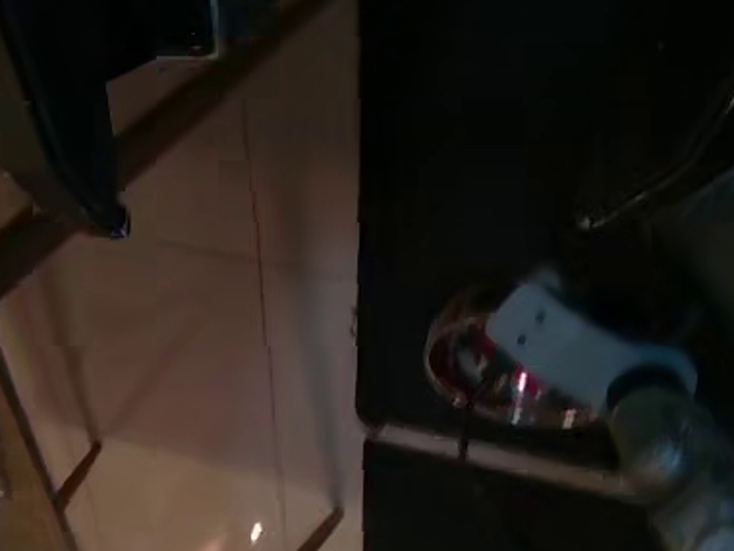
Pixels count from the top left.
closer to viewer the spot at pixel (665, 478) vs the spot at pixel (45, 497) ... The spot at pixel (665, 478)
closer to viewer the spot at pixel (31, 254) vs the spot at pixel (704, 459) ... The spot at pixel (704, 459)
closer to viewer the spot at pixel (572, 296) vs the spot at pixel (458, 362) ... The spot at pixel (572, 296)
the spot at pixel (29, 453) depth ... 0.591 m
